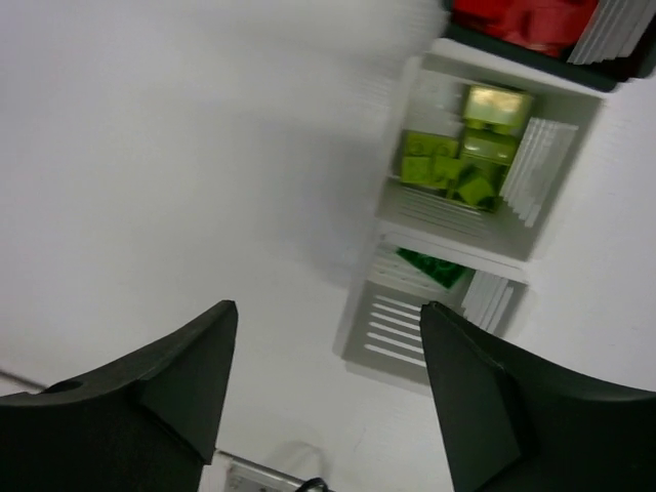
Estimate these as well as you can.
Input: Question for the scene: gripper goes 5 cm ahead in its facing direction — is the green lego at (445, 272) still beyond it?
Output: Yes.
